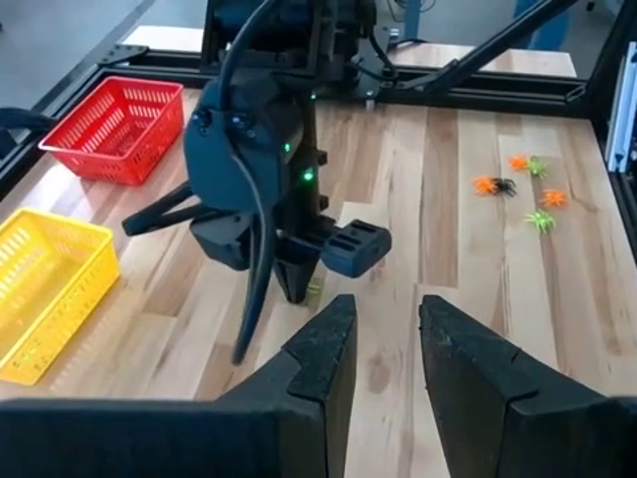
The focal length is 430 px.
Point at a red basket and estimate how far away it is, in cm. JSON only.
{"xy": [109, 141], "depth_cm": 58.0}
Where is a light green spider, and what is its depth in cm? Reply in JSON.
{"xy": [540, 218], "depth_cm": 48.4}
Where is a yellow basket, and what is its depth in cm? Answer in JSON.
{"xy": [12, 303], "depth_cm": 42.0}
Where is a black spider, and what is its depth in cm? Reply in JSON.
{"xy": [504, 185], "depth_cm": 51.9}
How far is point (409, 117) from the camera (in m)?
0.610
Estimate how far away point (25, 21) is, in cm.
270.8
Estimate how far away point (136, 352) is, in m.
0.391
